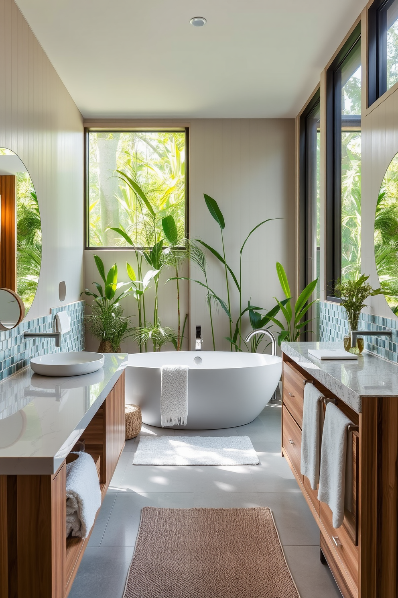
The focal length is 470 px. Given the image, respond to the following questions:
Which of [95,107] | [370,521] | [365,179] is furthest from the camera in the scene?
[95,107]

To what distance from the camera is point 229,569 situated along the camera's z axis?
1.99 m

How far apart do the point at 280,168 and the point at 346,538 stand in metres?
3.79

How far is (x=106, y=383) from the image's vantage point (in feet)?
6.71

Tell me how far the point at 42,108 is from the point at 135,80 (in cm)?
92

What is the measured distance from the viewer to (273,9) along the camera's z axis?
276 centimetres

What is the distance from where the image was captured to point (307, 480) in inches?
89.3

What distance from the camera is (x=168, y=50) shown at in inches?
128

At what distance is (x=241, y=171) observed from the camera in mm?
4730

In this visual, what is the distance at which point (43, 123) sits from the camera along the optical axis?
3.18m

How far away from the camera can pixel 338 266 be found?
3.49 m

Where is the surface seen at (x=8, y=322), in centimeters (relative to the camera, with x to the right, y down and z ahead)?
(-95, 12, 233)

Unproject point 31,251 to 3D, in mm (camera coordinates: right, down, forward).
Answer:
(-980, -275, 2727)

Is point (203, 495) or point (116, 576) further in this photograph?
point (203, 495)

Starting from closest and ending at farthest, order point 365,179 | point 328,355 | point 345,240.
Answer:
1. point 328,355
2. point 365,179
3. point 345,240

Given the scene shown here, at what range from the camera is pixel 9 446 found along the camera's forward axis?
1.27 metres

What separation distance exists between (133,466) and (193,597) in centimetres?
133

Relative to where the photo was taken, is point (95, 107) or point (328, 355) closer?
point (328, 355)

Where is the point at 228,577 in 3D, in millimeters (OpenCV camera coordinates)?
(121, 1153, 1936)

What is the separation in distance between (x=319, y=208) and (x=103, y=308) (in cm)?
219

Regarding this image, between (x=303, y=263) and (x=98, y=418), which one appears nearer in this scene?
(x=98, y=418)

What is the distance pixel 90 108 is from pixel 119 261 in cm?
148

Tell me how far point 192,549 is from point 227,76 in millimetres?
3282
